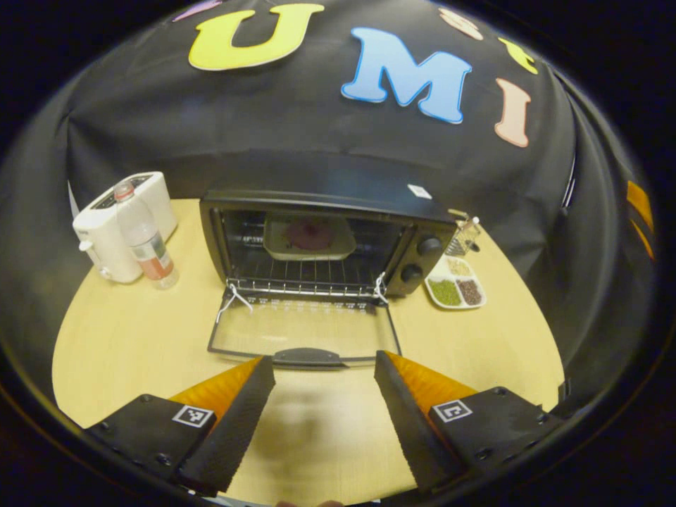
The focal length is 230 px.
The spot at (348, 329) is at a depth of 34 cm.
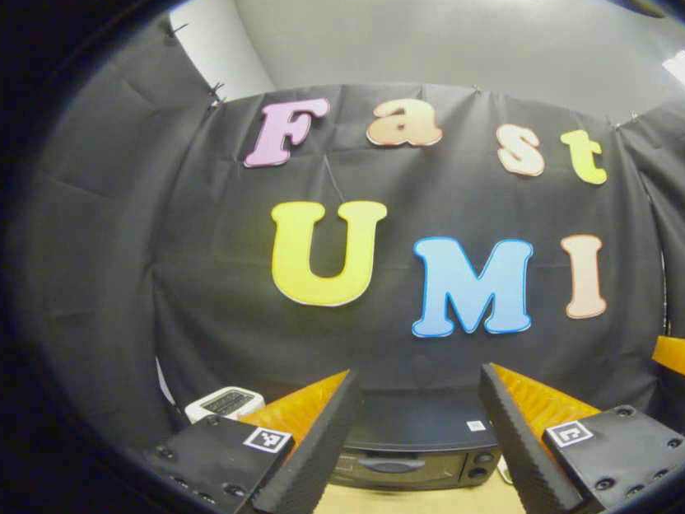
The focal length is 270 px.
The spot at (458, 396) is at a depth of 52 cm.
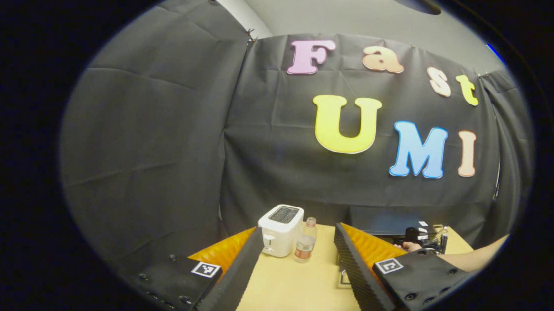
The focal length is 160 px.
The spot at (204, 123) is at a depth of 73 cm.
